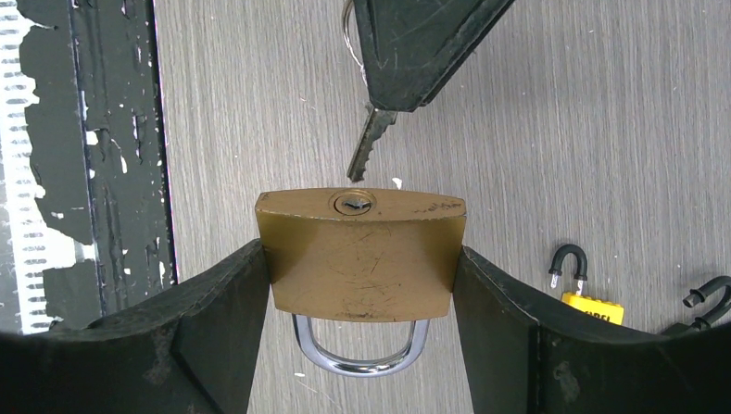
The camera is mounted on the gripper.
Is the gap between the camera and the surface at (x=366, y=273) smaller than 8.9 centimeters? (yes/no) No
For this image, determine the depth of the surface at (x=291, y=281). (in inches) 5.6 inches
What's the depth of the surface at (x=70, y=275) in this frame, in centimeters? 33.4 centimeters
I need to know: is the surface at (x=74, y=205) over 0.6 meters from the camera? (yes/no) No
